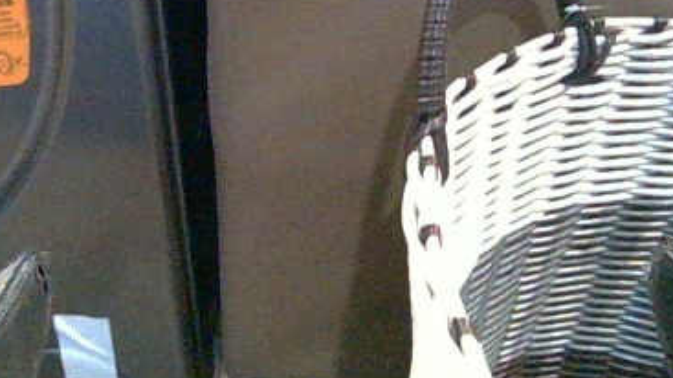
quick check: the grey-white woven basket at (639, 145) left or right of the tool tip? right
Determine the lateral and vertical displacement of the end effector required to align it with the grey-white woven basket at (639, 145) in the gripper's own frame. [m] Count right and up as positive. (0.204, -0.166)
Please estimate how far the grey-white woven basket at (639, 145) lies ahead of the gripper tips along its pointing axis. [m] 0.277
